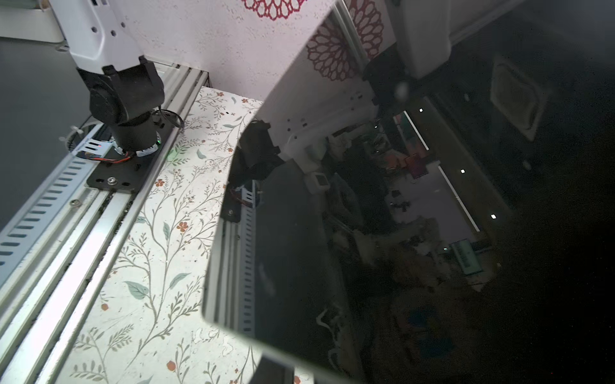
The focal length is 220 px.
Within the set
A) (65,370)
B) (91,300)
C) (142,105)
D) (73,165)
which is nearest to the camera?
(65,370)

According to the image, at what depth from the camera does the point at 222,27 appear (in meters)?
0.544

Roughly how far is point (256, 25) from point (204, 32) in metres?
0.135

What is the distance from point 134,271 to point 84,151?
236 mm

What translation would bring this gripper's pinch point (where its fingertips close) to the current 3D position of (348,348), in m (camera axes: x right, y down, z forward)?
(0.039, 0.086, 0.097)

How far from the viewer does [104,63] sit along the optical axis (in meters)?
0.273

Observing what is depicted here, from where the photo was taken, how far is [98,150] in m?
0.376

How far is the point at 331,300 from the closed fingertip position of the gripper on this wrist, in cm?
13.1

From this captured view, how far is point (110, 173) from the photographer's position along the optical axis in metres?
0.350

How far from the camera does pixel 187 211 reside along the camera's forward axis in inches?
14.08

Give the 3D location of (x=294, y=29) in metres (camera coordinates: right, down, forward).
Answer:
(-0.030, -0.377, 0.552)

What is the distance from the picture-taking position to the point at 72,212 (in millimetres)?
306

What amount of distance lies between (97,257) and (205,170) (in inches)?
7.63

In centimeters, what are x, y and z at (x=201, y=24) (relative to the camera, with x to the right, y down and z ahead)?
(-26.1, -37.9, 53.6)

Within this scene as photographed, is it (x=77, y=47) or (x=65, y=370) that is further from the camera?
(x=77, y=47)

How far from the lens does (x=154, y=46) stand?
0.568 meters

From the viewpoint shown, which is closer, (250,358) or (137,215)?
(250,358)

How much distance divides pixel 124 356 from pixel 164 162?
279 mm

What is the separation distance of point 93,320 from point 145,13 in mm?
618

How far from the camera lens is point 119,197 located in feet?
1.115

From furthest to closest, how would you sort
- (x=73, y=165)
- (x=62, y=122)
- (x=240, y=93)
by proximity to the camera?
(x=240, y=93) → (x=62, y=122) → (x=73, y=165)

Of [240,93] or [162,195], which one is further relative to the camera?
[240,93]

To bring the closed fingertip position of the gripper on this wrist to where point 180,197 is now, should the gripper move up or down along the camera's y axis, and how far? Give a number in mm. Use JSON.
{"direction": "up", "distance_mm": 32}

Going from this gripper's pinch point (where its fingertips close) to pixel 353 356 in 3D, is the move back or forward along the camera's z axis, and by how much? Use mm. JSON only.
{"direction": "forward", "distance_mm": 93}

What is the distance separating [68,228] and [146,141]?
16.0cm

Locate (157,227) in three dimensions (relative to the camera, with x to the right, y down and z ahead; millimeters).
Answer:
(-227, 59, 329)

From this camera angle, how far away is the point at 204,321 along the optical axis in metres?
0.274
